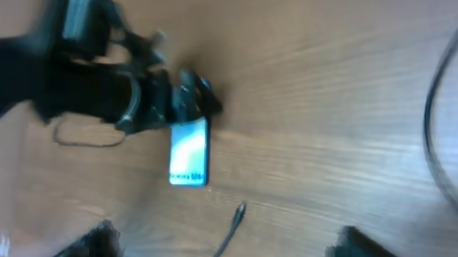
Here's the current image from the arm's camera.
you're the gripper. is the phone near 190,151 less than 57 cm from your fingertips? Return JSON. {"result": true}
